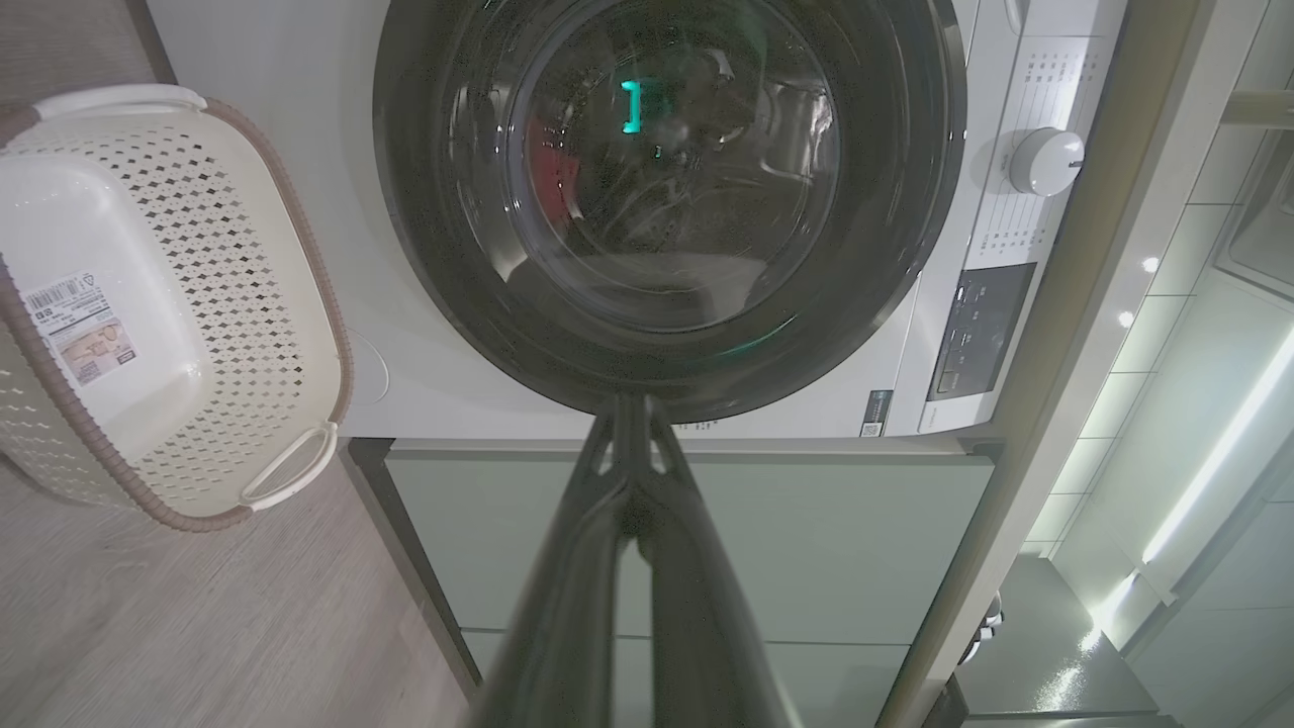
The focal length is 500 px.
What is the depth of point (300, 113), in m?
0.445
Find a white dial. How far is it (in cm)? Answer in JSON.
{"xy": [1045, 159], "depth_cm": 41.5}
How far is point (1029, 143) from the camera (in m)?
0.419
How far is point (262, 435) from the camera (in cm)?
45.8
